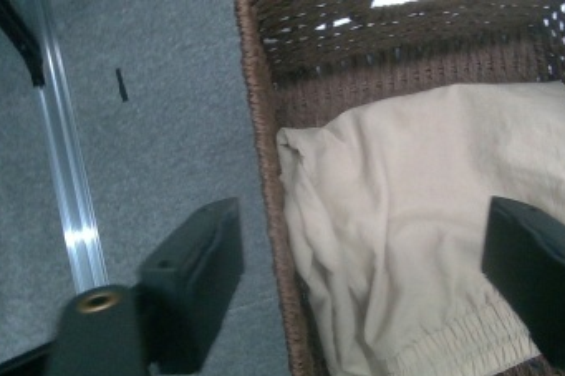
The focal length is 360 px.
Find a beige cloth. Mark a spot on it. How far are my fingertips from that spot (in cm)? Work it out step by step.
Where the fingertips would meet: at (359, 222), depth ≈ 11.4 cm
Beige cloth: at (395, 174), depth ≈ 30.1 cm
Ahead = object depth - fingertip depth = 30.1 - 11.4 = 18.7 cm
Right of the fingertips ≈ 4.6 cm
Down from the fingertips ≈ -2.8 cm
Straight-line distance = sqrt(ahead^2 + right^2 + down^2) = sqrt(18.7^2 + 4.6^2 + (-2.8)^2) = 19.5 cm
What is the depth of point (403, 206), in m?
0.292
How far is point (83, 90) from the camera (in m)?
1.026
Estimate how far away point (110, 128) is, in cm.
102.2
